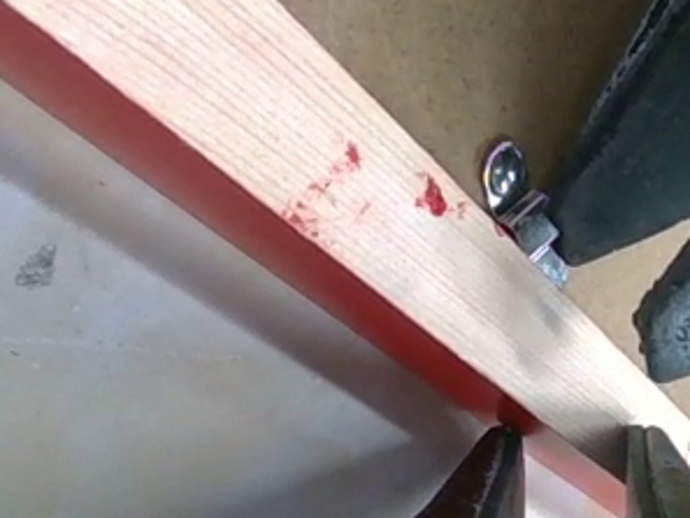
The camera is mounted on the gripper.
Operator: ok so the spot at [147, 440] and the spot at [108, 91], which one is further away from the camera in this shot
Robot: The spot at [147, 440]
Operator: Report the point-to-point distance between the spot at [108, 91] and the spot at [89, 177].
Robot: 1.7 cm
Operator: What distance separates the spot at [147, 440] from the spot at [247, 191]?
Robot: 3.4 cm
Operator: 6 cm — is the spot at [247, 191] closer than that to the camera?
Robot: No
Operator: What's the extra depth of the spot at [630, 426] beyond the spot at [89, 177]?
Robot: 3.7 cm
